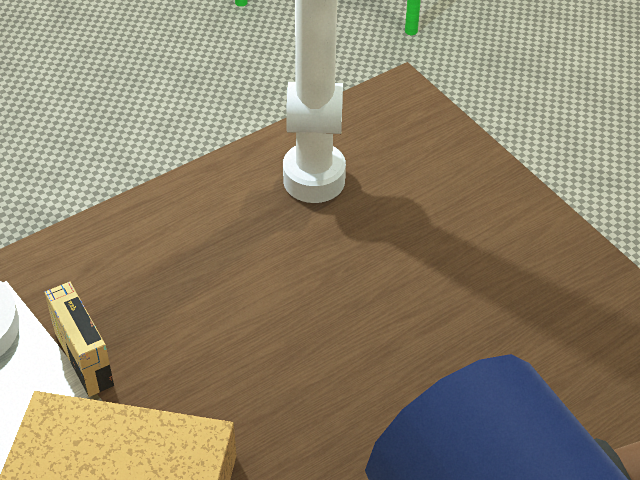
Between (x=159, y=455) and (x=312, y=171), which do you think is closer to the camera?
(x=159, y=455)

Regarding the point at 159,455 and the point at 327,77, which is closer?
the point at 159,455

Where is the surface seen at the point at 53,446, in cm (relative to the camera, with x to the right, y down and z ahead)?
(-23.5, 18.2, 104.7)

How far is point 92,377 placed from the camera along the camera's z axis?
1.13 metres

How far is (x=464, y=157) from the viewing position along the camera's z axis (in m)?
1.38

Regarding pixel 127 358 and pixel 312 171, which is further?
pixel 312 171

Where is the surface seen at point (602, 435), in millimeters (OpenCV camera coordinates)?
(269, 186, 1131)

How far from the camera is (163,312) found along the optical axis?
4.011ft

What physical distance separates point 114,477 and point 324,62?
45.6 cm

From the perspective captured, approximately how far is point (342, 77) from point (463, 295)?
1268 millimetres

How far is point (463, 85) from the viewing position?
95.73 inches

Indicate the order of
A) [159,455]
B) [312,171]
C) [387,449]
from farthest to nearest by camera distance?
[312,171] → [159,455] → [387,449]

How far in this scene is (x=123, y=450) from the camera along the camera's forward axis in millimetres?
1045

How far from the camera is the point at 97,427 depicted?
1061 millimetres

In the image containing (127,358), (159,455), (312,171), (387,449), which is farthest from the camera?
(312,171)

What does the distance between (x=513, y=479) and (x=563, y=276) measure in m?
0.72

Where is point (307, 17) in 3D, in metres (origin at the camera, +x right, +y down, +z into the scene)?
(-0.012, -0.216, 1.149)

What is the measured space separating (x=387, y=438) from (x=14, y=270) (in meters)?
0.74

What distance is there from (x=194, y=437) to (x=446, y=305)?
1.049 feet

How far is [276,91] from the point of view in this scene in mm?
2413

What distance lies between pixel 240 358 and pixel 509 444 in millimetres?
630

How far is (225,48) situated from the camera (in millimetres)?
2500

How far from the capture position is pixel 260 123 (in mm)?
2350
